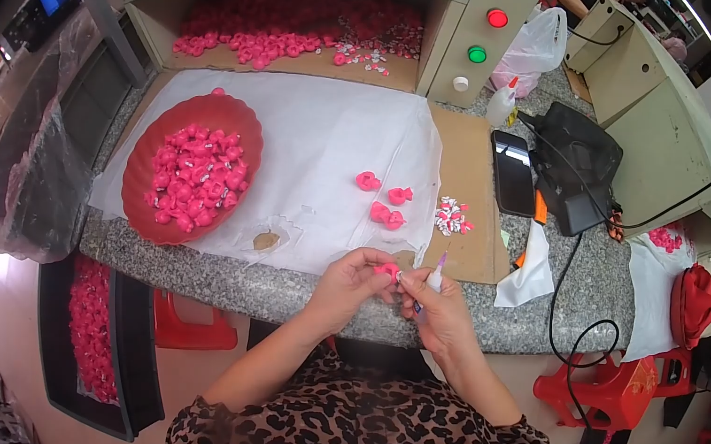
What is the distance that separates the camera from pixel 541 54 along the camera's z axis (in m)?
0.465

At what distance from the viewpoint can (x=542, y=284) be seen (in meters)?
0.395

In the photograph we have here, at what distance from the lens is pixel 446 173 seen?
439 mm

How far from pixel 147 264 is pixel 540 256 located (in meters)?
0.637

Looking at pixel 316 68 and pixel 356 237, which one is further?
pixel 316 68

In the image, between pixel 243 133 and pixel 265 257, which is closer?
pixel 265 257

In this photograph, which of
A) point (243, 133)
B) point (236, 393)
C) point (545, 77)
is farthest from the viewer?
point (545, 77)

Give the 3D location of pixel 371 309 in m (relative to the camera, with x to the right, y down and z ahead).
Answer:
(0.020, 0.117, 0.374)

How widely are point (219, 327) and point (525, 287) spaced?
1034 mm

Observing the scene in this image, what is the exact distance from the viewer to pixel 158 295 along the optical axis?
24.07 inches

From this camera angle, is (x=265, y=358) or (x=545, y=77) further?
(x=545, y=77)

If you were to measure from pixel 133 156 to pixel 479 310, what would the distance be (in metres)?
0.617

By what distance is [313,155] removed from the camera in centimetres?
41.5

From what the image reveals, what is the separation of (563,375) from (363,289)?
118.3cm

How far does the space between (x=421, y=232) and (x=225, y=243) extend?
275 mm

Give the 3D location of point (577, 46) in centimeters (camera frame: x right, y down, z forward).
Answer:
(62.9, -53.3, 53.4)

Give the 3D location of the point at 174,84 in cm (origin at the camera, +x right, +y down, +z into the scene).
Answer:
(-38.0, -28.9, 46.3)

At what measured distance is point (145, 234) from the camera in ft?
1.141

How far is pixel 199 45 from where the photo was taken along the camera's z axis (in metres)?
0.463

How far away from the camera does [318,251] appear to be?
38.2 centimetres

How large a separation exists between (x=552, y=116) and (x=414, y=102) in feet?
0.977

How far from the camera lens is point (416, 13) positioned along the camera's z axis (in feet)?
1.665

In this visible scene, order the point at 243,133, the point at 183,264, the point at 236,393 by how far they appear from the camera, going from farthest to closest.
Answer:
the point at 243,133 > the point at 183,264 > the point at 236,393
